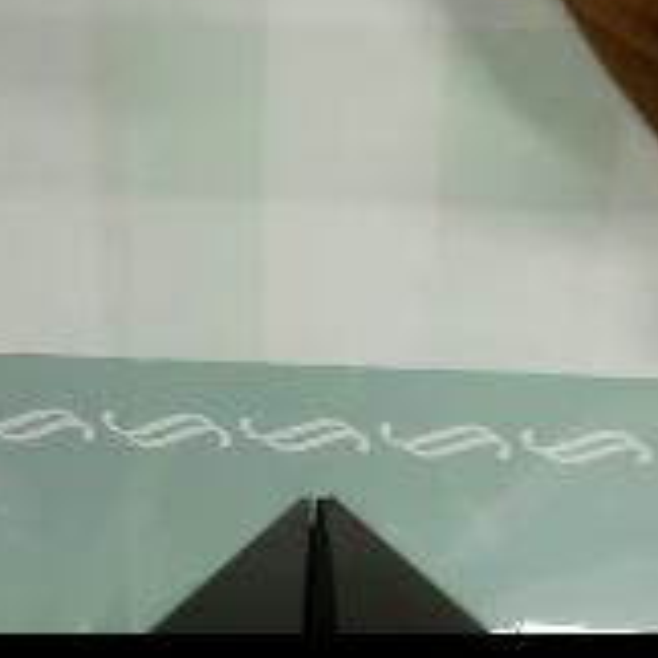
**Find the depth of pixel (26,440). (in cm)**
25.1 centimeters

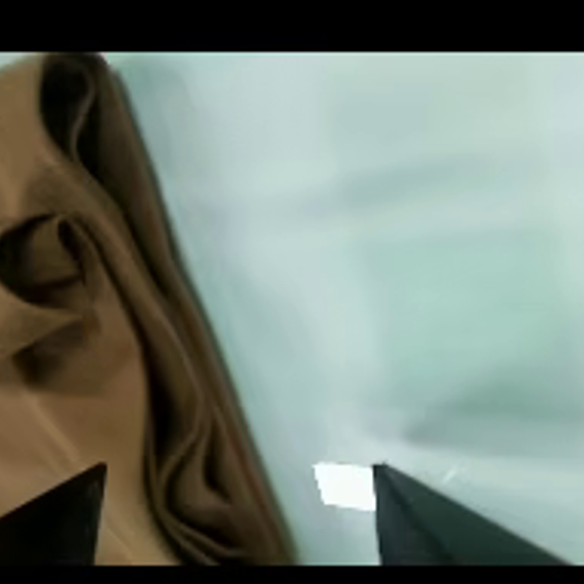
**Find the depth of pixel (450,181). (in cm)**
14.4 centimeters

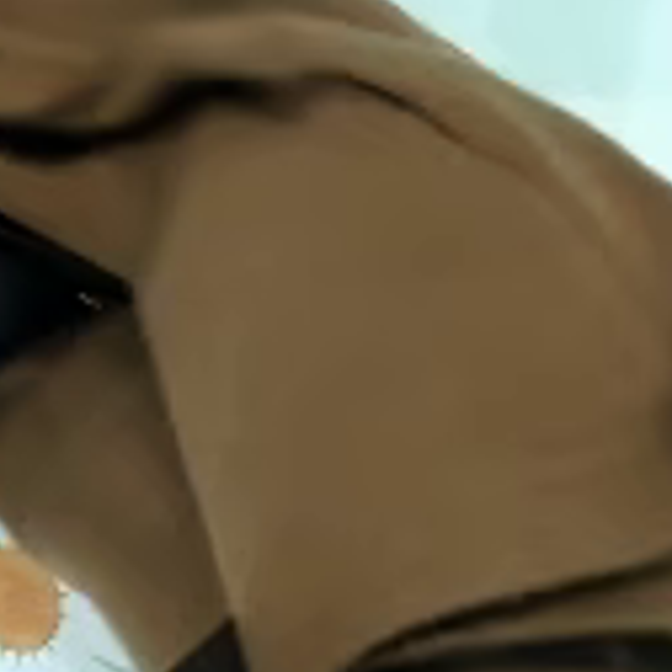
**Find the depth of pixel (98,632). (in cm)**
42.1 centimeters

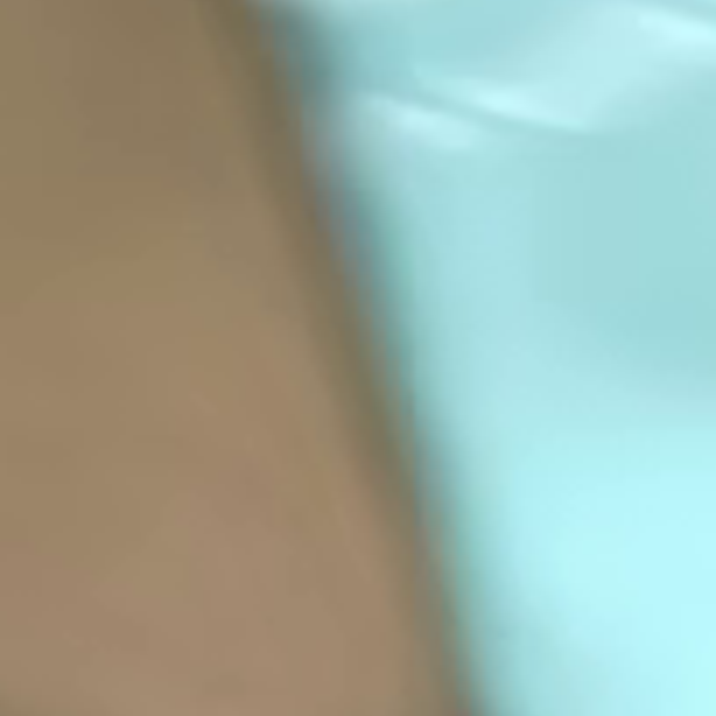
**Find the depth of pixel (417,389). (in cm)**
23.4 centimeters

